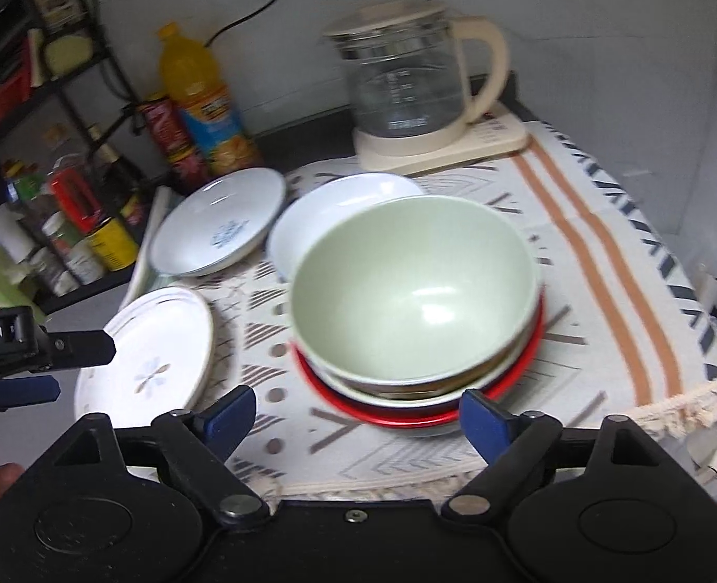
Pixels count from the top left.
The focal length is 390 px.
Out of point (473, 335) and point (504, 11), which one is the farther away?
point (504, 11)
Out of point (73, 215) and point (395, 491), which one is the farther away?
point (73, 215)
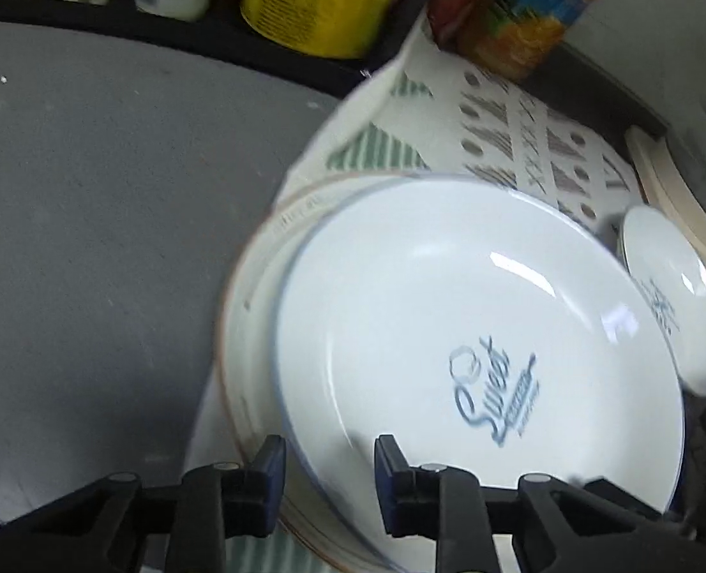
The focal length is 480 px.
Out of point (240, 67) and point (590, 130), which one is the farther away?
point (590, 130)
Out of point (104, 256) and point (347, 166), which one is the farther away?
point (347, 166)
